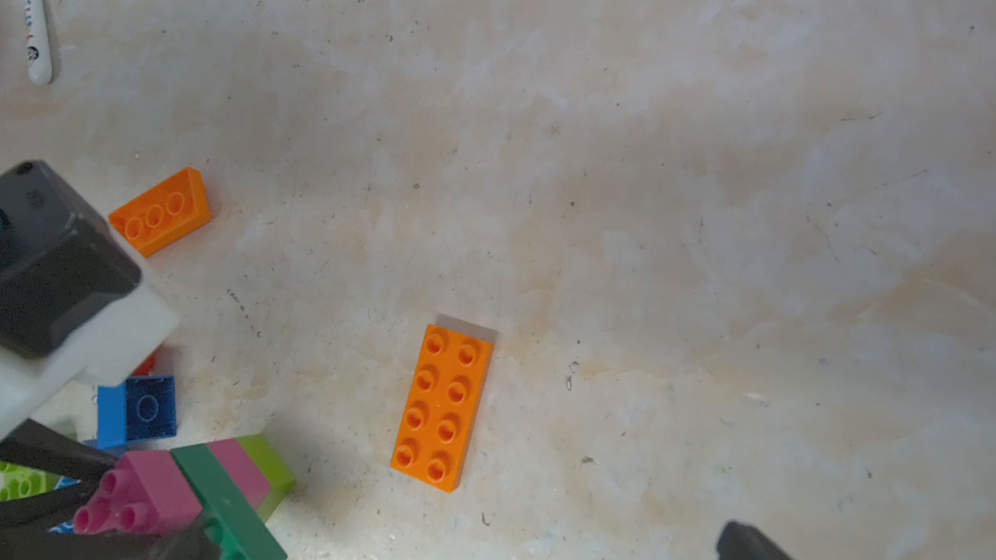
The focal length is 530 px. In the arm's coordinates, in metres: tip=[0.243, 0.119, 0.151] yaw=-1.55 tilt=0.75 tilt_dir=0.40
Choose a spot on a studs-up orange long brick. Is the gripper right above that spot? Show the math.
Studs-up orange long brick: at (437, 422)
Going straight down, the gripper lands at: (577, 441)
Error right in the image ~ -0.060 m
Error up in the image ~ 0.006 m
Image right, in the arm's axes = (cos(yaw), sin(yaw)) = (cos(-1.55), sin(-1.55)) = (0.021, -1.000)
Image up, in the arm's axes = (-sin(yaw), cos(yaw)) = (1.000, 0.021)
Move = error right * image right + error up * image up = -0.060 * (0.021, -1.000) + 0.006 * (1.000, 0.021) = (0.005, 0.060) m
New position = tip + move = (0.243, 0.119) + (0.005, 0.060) = (0.248, 0.179) m
Length of the move = sqrt(0.005**2 + 0.060**2) = 0.060 m
Lined up (within 0.02 m)? 0.060 >= 0.02, so no
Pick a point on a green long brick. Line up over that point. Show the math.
Green long brick: at (279, 478)
Going straight down, the gripper lands at: (577, 441)
Error right in the image ~ -0.140 m
Error up in the image ~ -0.021 m
Image right, in the arm's axes = (cos(yaw), sin(yaw)) = (cos(-1.55), sin(-1.55)) = (0.021, -1.000)
Image up, in the arm's axes = (-sin(yaw), cos(yaw)) = (1.000, 0.021)
Move = error right * image right + error up * image up = -0.140 * (0.021, -1.000) + (-0.021) * (1.000, 0.021) = (-0.024, 0.140) m
New position = tip + move = (0.243, 0.119) + (-0.024, 0.140) = (0.219, 0.259) m
Length of the move = sqrt((-0.024)**2 + 0.140**2) = 0.142 m
Already lined up (within 0.02 m)? 0.142 >= 0.02, so no
